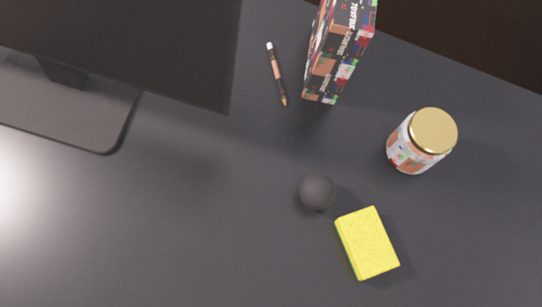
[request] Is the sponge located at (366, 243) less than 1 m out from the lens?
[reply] Yes.
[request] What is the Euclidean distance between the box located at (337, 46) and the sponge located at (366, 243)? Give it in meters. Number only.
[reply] 0.294
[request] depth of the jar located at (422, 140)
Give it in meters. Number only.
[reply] 0.710
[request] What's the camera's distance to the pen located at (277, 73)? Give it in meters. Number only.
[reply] 0.822
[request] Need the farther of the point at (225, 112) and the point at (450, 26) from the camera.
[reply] point at (450, 26)
